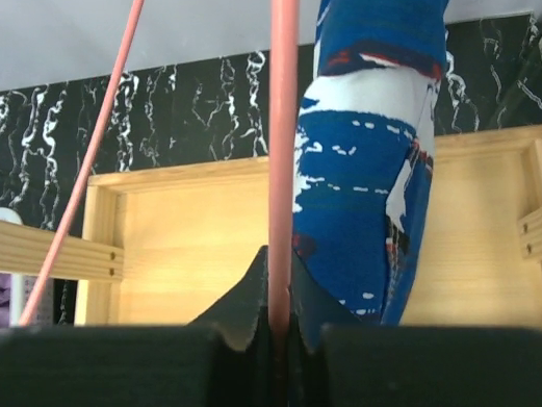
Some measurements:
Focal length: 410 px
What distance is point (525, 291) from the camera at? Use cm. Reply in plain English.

The camera is separated from point (525, 291) by 43.6 cm.

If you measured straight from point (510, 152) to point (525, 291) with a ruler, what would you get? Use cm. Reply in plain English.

The actual distance between point (510, 152) and point (525, 291) is close to 15.8 cm.

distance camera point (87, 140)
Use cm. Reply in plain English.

Point (87, 140) appears at a camera distance of 64.1 cm.

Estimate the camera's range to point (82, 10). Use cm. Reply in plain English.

Looking through the camera, point (82, 10) is about 51.8 cm away.

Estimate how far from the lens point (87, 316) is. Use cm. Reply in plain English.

The estimated depth of point (87, 316) from the camera is 51.5 cm.

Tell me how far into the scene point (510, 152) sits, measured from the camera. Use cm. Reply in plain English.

In camera coordinates, point (510, 152) has a depth of 46.2 cm.

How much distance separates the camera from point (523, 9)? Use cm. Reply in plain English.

Measured from the camera, point (523, 9) is 51.7 cm away.

